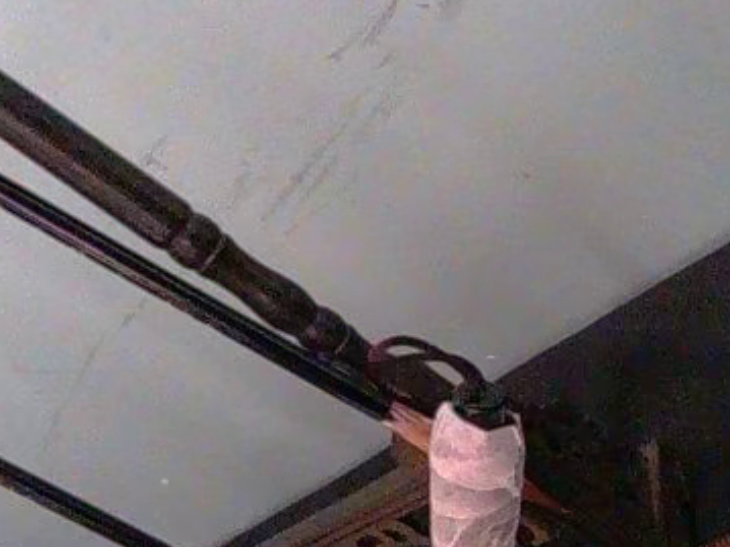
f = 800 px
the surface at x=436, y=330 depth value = 44 centimeters.
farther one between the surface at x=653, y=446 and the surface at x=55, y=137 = The surface at x=653, y=446.
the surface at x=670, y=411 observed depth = 32 centimeters.
